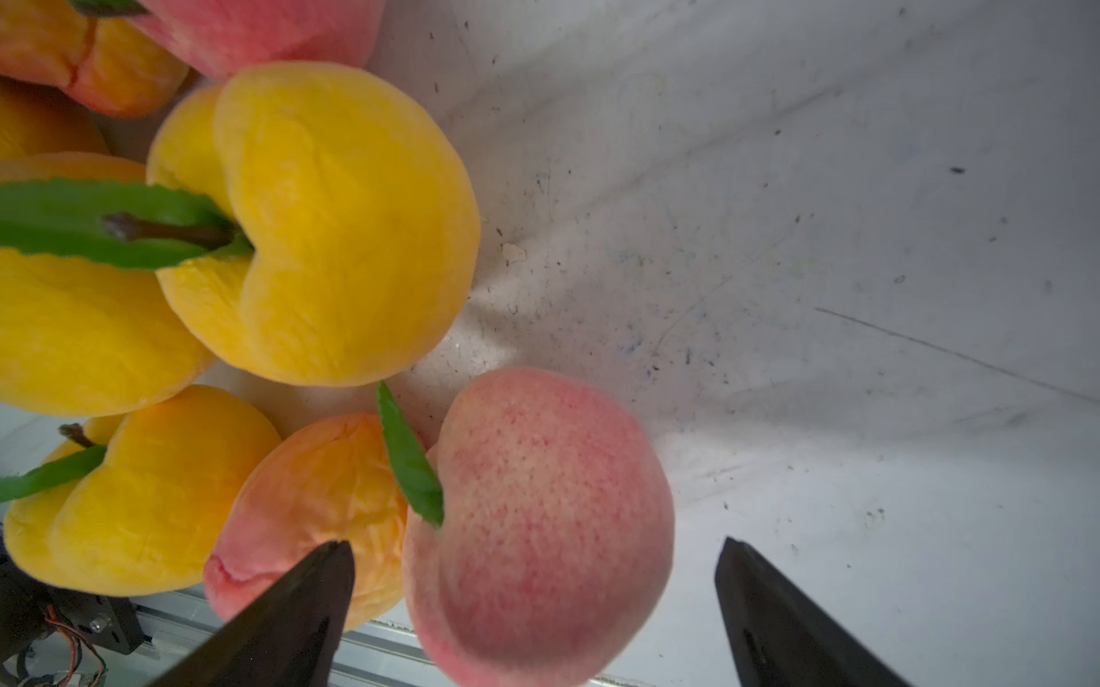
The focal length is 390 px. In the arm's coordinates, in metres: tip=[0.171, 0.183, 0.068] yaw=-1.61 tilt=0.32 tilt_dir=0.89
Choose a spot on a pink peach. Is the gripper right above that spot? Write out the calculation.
Pink peach: at (554, 476)
Where the gripper would land: (538, 563)
Error right in the picture ≈ 0.005 m
Error up in the picture ≈ 0.027 m
Picture right, in the arm's axes = (cos(yaw), sin(yaw)) = (cos(-1.61), sin(-1.61)) = (-0.039, -0.999)
Picture up, in the arm's axes = (-sin(yaw), cos(yaw)) = (0.999, -0.039)
Move = error right × picture right + error up × picture up = 0.005 × (-0.039, -0.999) + 0.027 × (0.999, -0.039) = (0.027, -0.006) m
Target = tip + move = (0.171, 0.183) + (0.027, -0.006) = (0.198, 0.177) m
Distance to move = √(0.027² + (-0.006)²) = 0.028 m
Lined up (within 0.02 m)? 0.028 ≥ 0.02, so no
